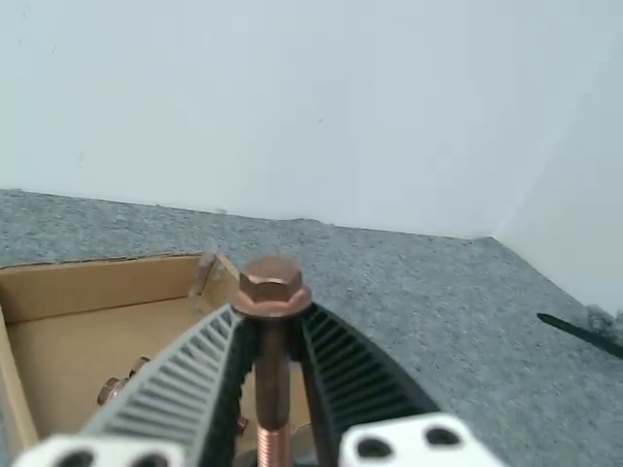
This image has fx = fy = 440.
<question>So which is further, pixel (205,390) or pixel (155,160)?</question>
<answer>Pixel (155,160) is further away.</answer>
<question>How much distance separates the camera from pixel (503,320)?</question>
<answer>0.538 m or so.</answer>
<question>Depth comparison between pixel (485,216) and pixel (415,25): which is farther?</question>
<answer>Pixel (485,216) is farther.</answer>
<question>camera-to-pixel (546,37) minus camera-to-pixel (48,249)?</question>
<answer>Looks like 0.241 m.</answer>
